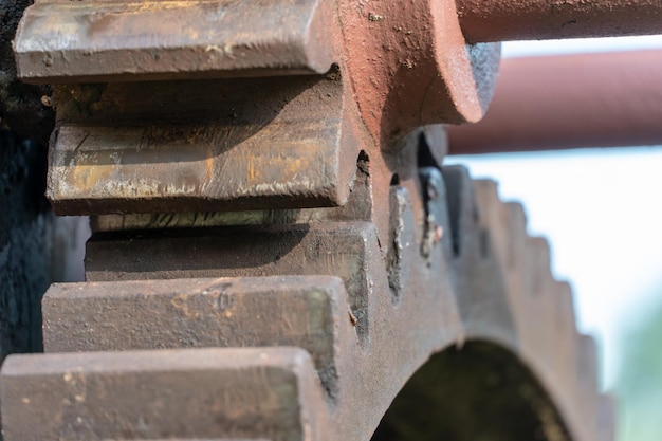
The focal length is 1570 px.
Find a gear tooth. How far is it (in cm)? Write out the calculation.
Location: (201, 316)
Edge pixels: (44, 314), (347, 320)
Apparent size = √((347 - 44)² + (320 - 314)²) = 303 px
Physical size ≈ 9.5 cm
Depth = focal length × physical size / apparent size = 1570 × 9.5 / 303 = 49.2 cm
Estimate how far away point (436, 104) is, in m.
0.546
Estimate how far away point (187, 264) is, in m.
0.531
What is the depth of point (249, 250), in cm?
52.8
